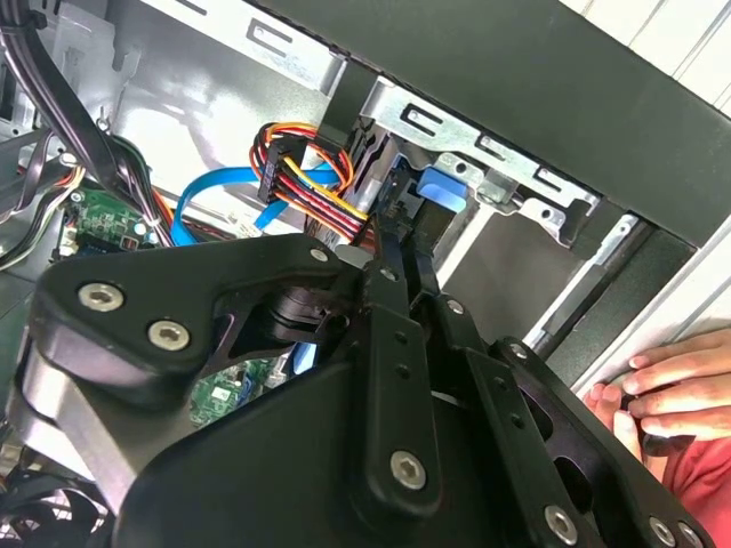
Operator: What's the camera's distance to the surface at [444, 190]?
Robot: 151 mm.
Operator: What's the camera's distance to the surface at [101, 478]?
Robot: 66 mm.
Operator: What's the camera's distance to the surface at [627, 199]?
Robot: 141 mm.
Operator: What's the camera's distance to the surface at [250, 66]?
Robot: 275 mm.
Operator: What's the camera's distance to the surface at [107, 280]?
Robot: 75 mm.
